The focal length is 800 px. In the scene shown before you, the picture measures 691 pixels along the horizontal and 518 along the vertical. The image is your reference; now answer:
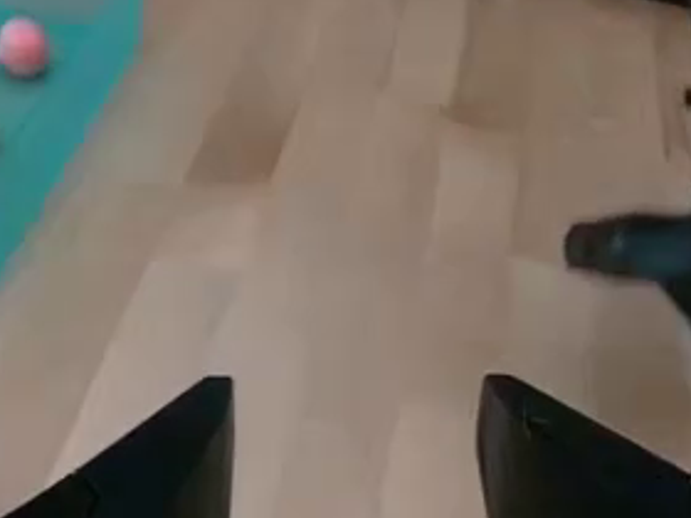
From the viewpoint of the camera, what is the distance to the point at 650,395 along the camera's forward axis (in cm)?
40.1

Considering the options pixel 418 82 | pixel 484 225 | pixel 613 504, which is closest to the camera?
pixel 613 504

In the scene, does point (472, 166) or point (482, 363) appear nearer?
point (482, 363)

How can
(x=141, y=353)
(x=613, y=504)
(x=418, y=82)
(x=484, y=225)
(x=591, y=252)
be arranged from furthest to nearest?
1. (x=418, y=82)
2. (x=484, y=225)
3. (x=141, y=353)
4. (x=591, y=252)
5. (x=613, y=504)

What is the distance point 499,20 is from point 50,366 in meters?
0.407

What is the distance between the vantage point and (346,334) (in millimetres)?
399

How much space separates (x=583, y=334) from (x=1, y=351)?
0.949ft

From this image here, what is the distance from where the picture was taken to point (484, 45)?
575 mm

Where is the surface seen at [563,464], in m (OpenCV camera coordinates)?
(0.021, 0.020, 0.080)

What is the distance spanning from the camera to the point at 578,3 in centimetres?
62.7

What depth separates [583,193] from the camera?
489 millimetres

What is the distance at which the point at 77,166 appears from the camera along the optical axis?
0.445 metres

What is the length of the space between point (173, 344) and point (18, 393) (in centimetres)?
7.4

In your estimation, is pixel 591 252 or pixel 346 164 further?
pixel 346 164

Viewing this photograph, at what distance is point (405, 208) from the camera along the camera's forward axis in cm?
46.1

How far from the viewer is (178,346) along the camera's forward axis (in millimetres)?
380

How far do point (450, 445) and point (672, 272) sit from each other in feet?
0.398

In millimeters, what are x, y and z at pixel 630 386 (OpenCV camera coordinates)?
(140, 63, 403)

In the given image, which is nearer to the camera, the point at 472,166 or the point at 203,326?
the point at 203,326

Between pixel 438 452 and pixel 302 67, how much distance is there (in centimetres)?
28.0

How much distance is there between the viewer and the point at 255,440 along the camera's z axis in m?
0.354

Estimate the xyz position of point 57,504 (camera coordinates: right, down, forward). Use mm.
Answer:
(-25, 21, 67)

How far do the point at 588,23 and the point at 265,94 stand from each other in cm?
26.3
